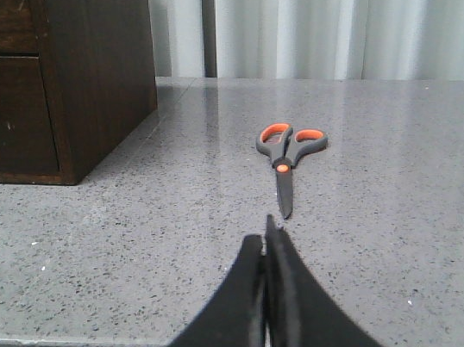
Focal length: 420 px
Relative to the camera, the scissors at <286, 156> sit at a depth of 16.9in.
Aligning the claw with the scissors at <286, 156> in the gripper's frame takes 0.8in to the right and 3.4in down.
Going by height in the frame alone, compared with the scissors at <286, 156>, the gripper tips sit lower.
